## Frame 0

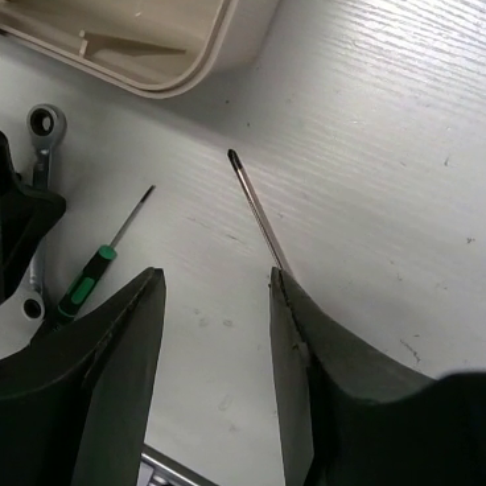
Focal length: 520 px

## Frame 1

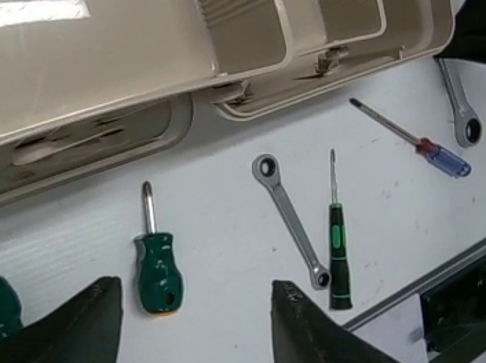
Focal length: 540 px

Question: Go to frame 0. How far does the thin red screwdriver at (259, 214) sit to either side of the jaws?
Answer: It's 0.017 m right.

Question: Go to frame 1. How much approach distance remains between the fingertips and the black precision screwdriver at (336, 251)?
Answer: 0.218 m in the pointing direction.

